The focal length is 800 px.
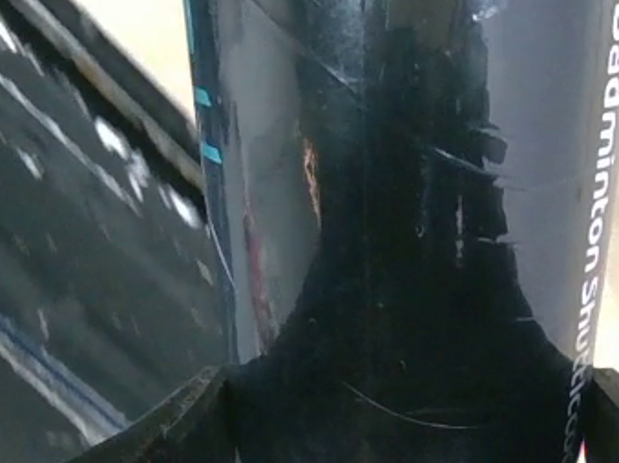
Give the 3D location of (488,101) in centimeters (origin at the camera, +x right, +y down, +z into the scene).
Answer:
(2.2, -1.6, 9.5)

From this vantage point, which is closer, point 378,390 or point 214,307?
point 378,390

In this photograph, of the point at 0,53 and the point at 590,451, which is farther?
the point at 0,53

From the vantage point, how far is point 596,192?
109mm

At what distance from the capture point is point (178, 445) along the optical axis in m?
0.11

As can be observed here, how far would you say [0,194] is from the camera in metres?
0.20

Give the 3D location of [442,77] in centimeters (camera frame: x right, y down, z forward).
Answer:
(1.6, -1.8, 9.3)

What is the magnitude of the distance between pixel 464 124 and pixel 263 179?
27mm

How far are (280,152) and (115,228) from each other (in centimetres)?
10.0

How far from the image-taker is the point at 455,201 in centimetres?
9.9

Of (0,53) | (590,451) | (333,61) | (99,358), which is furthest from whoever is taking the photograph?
(99,358)

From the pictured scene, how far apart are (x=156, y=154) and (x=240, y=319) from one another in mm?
75

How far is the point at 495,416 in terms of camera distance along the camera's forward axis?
0.11 metres

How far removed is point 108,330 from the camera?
0.20m

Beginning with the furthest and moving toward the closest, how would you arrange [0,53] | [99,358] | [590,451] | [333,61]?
[99,358] > [0,53] > [590,451] > [333,61]

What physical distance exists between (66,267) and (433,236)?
0.12 metres

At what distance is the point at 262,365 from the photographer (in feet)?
0.39

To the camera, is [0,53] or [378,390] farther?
[0,53]

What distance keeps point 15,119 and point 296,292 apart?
10.6cm

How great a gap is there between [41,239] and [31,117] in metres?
0.03

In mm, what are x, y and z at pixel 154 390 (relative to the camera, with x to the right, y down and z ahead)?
(-39, 42, 210)

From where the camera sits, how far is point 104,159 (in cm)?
18.9

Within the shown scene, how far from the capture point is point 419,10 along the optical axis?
9.1 centimetres
